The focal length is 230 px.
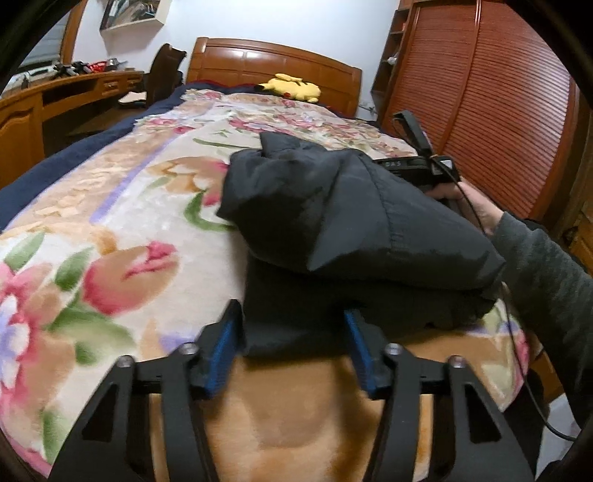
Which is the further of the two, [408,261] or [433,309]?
[433,309]

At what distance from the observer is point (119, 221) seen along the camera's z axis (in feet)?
0.545

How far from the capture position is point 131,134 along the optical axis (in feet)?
1.227

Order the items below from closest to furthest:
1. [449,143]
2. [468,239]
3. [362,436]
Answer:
[362,436], [468,239], [449,143]

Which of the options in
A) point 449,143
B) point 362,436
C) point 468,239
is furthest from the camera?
point 449,143

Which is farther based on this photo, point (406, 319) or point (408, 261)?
point (406, 319)

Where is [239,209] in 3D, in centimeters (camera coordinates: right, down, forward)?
(-2.2, -1.7, 9.4)

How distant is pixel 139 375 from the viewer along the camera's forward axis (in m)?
0.061

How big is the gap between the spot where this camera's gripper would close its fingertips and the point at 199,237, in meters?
0.099

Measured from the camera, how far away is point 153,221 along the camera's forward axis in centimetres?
17.8

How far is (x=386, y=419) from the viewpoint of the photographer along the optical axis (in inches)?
1.86

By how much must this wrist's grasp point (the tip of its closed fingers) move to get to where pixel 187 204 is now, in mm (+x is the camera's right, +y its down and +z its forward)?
(-104, -81, 82)

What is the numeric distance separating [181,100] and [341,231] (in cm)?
115.6

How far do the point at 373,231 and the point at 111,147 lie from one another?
0.470 m

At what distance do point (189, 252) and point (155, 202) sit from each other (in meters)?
0.090

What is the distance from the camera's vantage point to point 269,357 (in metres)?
0.105

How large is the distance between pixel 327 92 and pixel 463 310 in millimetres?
1840

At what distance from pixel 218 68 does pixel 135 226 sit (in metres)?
1.651

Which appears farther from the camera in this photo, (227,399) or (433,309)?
(433,309)

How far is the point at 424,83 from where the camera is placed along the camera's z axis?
3.225ft

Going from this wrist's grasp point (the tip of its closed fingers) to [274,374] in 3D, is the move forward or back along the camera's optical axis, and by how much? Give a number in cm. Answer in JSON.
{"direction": "back", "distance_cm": 3.1}

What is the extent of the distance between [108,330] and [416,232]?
0.172 metres

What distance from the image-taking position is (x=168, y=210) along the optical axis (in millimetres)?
196

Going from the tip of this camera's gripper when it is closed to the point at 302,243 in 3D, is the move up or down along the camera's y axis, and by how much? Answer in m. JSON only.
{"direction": "up", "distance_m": 0.038}

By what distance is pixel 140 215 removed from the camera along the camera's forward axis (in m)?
0.180

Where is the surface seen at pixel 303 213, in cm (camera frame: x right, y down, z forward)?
(0.5, -1.5, 9.4)

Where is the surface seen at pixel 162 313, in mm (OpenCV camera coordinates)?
(-74, 36, 114)
